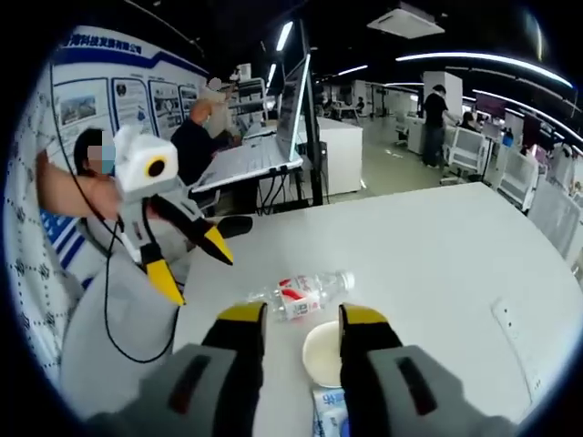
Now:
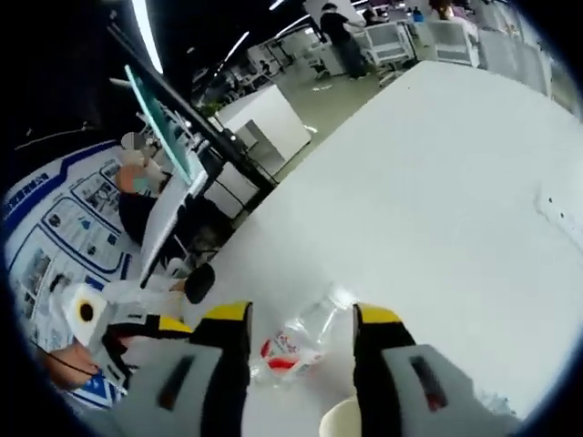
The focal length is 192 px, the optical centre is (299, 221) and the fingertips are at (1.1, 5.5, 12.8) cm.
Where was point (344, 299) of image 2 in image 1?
[350, 282]
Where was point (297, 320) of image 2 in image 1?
[316, 276]
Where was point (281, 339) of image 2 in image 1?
[302, 280]
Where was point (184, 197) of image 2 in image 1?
[279, 164]
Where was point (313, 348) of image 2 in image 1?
[319, 296]
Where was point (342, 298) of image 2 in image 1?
[350, 280]
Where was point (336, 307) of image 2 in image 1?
[344, 283]
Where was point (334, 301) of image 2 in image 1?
[344, 279]
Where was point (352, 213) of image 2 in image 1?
[372, 248]
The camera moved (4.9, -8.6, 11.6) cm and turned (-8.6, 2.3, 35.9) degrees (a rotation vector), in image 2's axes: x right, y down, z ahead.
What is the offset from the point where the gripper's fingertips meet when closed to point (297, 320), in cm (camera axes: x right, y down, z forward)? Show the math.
Same point in image 1: (316, 276)
Lens distortion: too large to triangulate
Depth ≈ 17.8 cm
Right of the camera ≈ -0.2 cm
Down from the camera ≈ 10.3 cm
From the fingertips = (right, down, depth) - fingertips = (-0.2, 10.3, 17.8) - (1.1, 5.5, 12.8) = (-1.3, 4.8, 5.0) cm
Would closing now pinch that exact spot? no
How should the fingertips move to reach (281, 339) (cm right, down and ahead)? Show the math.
Same point in image 1: (302, 280)
Lens distortion: too large to triangulate
Depth ≈ 16.6 cm
Right of the camera ≈ -1.8 cm
Down from the camera ≈ 11.9 cm
From the fingertips = (right, down, depth) - fingertips = (-1.8, 11.9, 16.6) - (1.1, 5.5, 12.8) = (-2.9, 6.4, 3.8) cm
Would closing now pinch that exact spot? no
